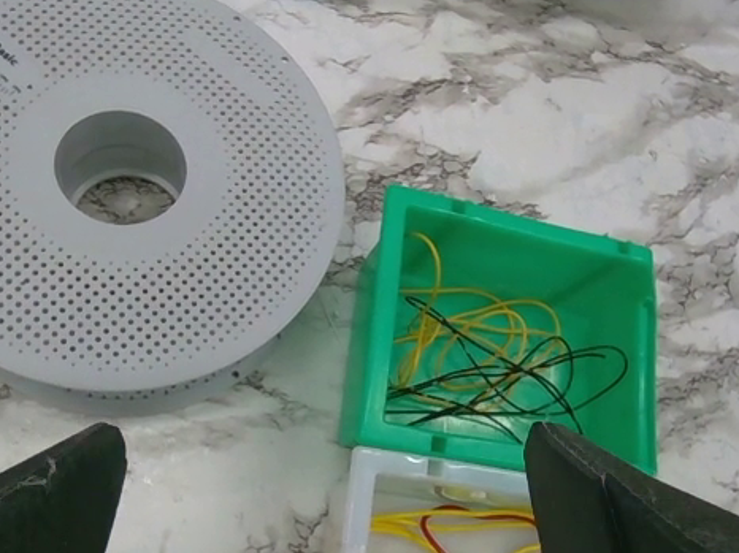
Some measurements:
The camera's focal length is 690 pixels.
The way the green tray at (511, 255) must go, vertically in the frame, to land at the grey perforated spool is up.
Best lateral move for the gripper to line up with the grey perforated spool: left.
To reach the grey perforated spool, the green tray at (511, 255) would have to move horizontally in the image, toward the left.
